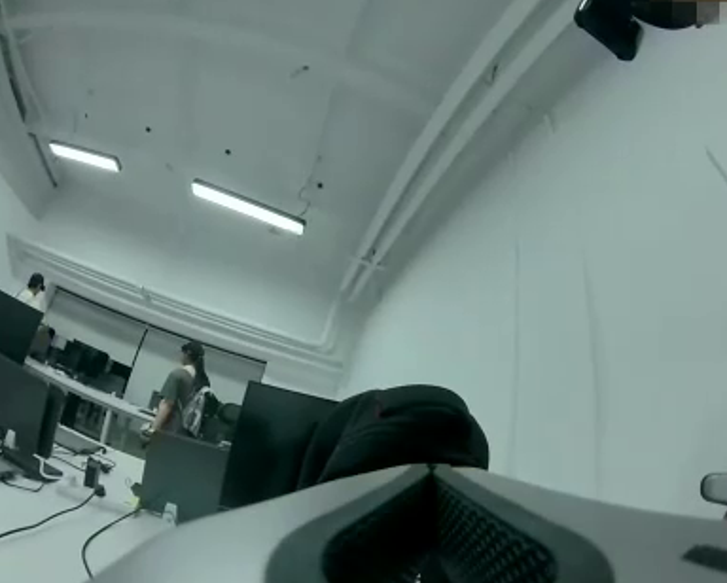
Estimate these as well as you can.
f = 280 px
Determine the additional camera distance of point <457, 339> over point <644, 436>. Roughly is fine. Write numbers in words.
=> ninety-six centimetres
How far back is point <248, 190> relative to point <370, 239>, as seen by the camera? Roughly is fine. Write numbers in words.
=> fifty-six centimetres
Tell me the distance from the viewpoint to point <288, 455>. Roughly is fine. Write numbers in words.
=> sixty-nine centimetres
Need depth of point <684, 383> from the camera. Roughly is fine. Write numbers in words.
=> thirty-four centimetres
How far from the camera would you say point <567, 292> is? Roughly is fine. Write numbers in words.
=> seventy-six centimetres
